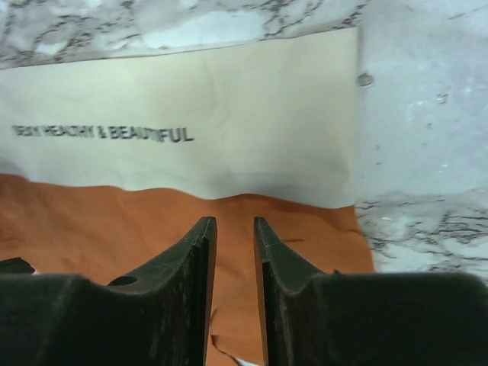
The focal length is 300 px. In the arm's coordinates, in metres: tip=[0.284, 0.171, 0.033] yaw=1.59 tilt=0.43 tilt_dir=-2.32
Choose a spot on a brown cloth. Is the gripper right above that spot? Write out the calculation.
Brown cloth: pixel (97, 232)
Where the gripper would land: (248, 199)
Gap right in the picture ≈ -0.123 m
Gap up in the picture ≈ -0.056 m
Picture right, in the arm's axes = (cos(yaw), sin(yaw)) = (cos(1.59), sin(1.59)) = (-0.019, 1.000)
Picture up, in the arm's axes = (-sin(yaw), cos(yaw)) = (-1.000, -0.019)
Move = gap right * picture right + gap up * picture up = -0.123 * (-0.019, 1.000) + (-0.056) * (-1.000, -0.019) = (0.058, -0.122) m
Target = tip + move = (0.284, 0.171) + (0.058, -0.122) = (0.342, 0.049) m
Distance to move = sqrt(0.058^2 + (-0.122)^2) = 0.135 m
Lined up (within 0.02 m)? 0.135 >= 0.02, so no
